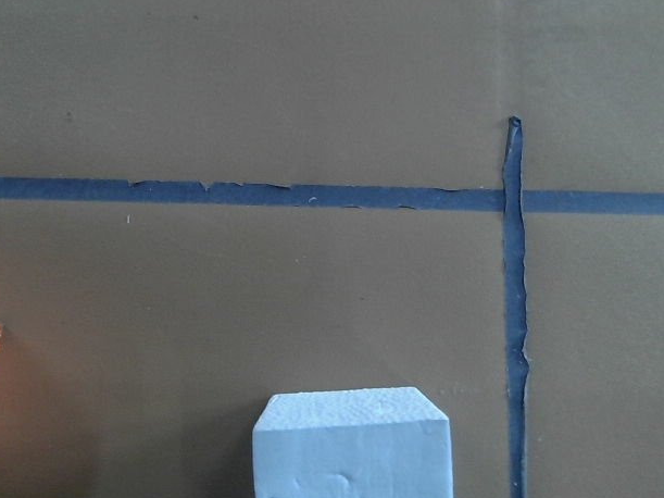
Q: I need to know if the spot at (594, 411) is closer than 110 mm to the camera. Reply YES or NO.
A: NO
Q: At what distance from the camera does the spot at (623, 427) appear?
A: 209 mm
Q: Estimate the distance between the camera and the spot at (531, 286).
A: 216 mm
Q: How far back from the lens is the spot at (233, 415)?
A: 207 mm
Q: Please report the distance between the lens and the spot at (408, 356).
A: 211 mm
